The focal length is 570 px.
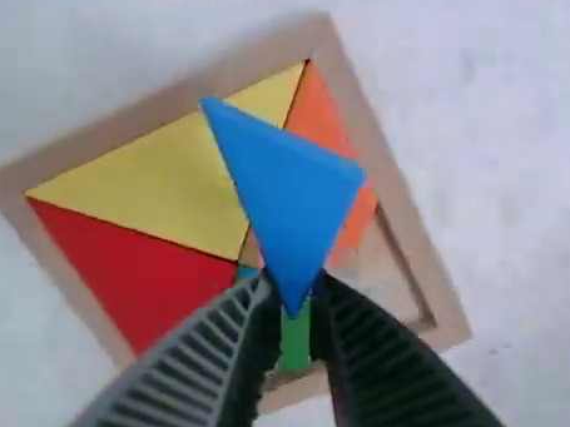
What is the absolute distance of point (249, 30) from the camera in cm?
15.5

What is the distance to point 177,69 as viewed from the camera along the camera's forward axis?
16.1 cm

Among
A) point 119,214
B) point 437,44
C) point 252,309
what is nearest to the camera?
point 252,309

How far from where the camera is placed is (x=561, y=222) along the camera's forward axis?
0.578ft

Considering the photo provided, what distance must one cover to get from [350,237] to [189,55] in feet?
0.24

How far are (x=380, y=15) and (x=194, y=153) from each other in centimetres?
6.5

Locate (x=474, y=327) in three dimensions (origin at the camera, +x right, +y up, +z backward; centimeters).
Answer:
(6.6, -3.9, -19.8)

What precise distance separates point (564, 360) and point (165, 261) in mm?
143

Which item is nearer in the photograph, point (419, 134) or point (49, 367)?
point (419, 134)

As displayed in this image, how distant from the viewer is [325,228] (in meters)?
0.11

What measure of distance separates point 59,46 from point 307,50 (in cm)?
6.9

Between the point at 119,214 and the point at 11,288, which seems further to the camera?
the point at 11,288

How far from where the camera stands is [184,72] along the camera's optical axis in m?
0.16

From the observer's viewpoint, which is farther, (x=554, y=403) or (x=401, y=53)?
(x=554, y=403)

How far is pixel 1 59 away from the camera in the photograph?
16.2cm

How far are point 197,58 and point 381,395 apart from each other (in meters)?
0.10

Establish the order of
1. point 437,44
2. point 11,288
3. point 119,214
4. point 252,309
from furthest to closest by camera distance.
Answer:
point 11,288, point 119,214, point 437,44, point 252,309

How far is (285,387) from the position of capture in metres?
0.21

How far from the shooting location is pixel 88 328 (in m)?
0.21

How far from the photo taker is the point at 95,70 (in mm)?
162

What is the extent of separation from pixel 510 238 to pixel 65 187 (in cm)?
13.8

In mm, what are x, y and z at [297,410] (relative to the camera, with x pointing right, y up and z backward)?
(5, -74, -222)

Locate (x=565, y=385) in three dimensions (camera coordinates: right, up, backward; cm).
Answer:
(10.2, -6.2, -20.9)
